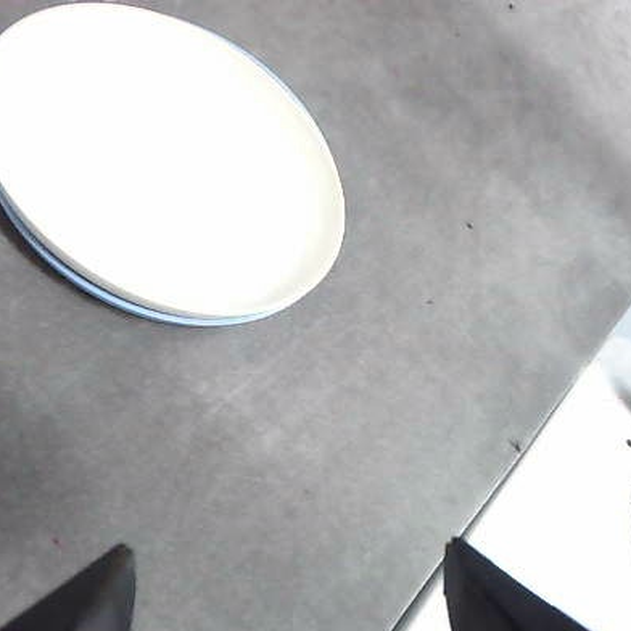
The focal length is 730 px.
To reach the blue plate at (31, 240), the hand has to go left.
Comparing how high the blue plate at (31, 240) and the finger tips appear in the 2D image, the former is higher.
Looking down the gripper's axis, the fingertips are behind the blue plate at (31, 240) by 0.25 m.
